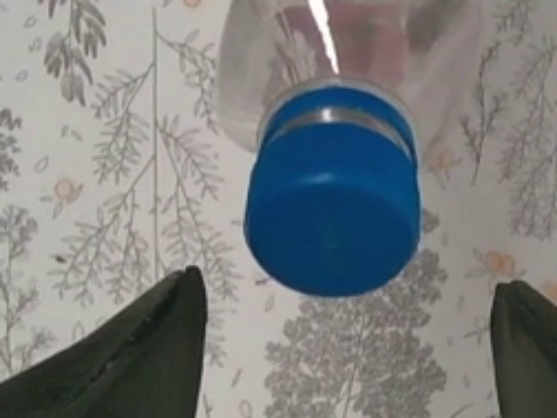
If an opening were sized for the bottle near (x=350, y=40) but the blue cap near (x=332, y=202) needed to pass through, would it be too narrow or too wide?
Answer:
too wide
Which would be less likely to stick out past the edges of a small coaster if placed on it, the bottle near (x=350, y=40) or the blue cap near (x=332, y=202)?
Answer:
the blue cap
